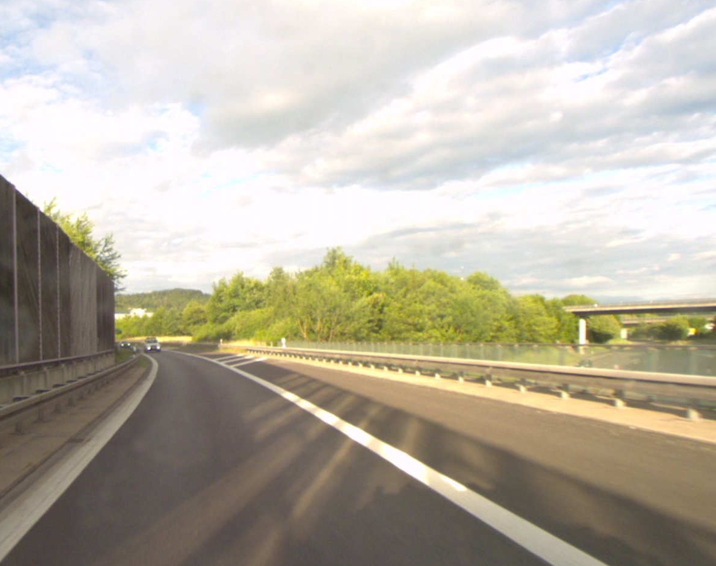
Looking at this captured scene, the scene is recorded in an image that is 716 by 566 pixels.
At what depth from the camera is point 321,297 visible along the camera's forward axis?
156 feet

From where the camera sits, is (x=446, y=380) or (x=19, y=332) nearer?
(x=19, y=332)

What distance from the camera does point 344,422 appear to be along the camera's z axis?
987cm

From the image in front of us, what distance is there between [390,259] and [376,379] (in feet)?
199

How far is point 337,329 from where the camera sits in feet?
129

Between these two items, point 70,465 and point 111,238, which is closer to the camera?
point 70,465

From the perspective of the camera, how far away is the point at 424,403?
12.3m

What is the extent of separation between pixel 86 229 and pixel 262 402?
31155 millimetres

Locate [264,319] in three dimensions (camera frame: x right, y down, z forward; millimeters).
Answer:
(-10872, 4057, 61844)

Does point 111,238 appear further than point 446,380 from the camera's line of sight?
Yes

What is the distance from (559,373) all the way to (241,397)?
736 centimetres

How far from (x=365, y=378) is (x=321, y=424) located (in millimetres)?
8843

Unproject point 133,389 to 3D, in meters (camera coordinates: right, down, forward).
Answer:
(-7.62, 3.55, 17.34)

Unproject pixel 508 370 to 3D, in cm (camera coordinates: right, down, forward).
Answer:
(292, 189, 1266)

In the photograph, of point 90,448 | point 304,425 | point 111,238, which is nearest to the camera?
point 90,448

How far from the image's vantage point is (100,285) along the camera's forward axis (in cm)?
2300

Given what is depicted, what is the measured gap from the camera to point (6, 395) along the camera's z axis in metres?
9.31

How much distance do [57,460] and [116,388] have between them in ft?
35.9

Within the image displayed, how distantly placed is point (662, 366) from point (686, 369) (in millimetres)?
439

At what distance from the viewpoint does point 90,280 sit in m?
20.0

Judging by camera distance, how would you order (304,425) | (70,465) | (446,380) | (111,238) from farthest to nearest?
(111,238) → (446,380) → (304,425) → (70,465)

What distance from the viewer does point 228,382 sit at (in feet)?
60.9

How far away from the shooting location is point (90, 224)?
4129 centimetres
